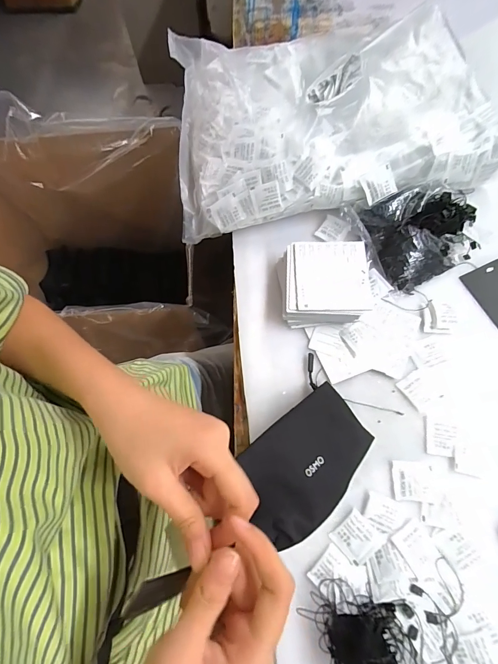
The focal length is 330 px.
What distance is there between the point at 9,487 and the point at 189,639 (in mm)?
133

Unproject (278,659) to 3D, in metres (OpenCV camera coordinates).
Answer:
(0.028, 0.315, 0.322)

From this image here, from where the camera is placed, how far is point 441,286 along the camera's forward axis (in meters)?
0.463

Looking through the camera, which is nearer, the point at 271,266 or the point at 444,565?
the point at 444,565

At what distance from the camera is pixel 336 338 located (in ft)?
1.431

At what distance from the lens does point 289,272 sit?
443mm

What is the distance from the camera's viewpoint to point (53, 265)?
1.175m

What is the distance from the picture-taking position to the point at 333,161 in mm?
460

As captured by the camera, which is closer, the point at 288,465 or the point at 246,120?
the point at 288,465

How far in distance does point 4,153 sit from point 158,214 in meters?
0.378

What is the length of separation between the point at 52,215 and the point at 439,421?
3.566 ft

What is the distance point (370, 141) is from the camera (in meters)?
0.468

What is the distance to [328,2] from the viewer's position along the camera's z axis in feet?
2.434

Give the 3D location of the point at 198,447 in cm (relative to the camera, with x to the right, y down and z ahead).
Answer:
(-3.1, 7.1, 20.4)

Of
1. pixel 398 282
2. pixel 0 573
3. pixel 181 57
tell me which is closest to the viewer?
pixel 0 573

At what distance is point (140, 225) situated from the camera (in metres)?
0.993

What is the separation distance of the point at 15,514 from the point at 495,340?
523 millimetres

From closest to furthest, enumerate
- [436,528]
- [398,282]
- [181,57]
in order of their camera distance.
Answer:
1. [436,528]
2. [398,282]
3. [181,57]

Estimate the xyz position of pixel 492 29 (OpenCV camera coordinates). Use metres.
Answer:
(0.460, -0.574, 0.660)

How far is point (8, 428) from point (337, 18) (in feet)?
3.157

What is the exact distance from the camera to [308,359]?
1.400 ft

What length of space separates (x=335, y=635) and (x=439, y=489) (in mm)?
179
